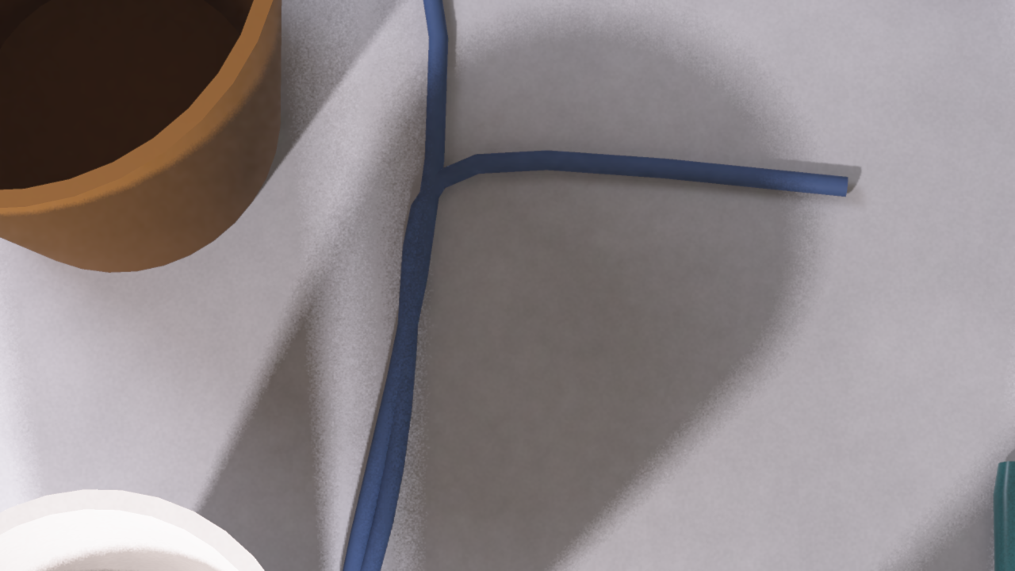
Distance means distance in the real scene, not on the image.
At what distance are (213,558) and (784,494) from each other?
136 millimetres

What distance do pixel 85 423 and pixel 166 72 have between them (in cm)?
7.2

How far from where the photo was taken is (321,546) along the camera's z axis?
0.467m

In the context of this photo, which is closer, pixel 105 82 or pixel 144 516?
pixel 144 516

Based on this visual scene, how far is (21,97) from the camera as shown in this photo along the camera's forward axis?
1.599 ft

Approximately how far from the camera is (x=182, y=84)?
1.596 ft

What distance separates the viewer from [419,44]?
19.31 inches

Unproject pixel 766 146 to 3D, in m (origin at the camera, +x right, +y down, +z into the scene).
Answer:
(0.051, -0.028, 0.482)

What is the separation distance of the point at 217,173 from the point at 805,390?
12.3 centimetres

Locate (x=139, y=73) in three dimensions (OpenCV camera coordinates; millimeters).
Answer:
(-74, -43, 488)

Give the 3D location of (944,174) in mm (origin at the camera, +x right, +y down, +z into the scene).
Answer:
(86, -22, 479)

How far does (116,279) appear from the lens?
482 mm

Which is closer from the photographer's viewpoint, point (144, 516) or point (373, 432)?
point (144, 516)

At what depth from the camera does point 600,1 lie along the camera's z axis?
1.610 feet

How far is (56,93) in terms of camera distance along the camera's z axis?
0.487 m

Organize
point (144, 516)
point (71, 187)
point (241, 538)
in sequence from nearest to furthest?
point (144, 516)
point (71, 187)
point (241, 538)

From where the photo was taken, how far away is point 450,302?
18.79 inches

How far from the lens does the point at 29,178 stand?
483 millimetres

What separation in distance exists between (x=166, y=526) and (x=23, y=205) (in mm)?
59

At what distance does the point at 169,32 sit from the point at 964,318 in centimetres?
16.8

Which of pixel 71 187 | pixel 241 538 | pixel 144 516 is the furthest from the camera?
pixel 241 538

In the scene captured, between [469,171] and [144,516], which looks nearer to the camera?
[144,516]

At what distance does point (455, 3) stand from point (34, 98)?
0.285 ft
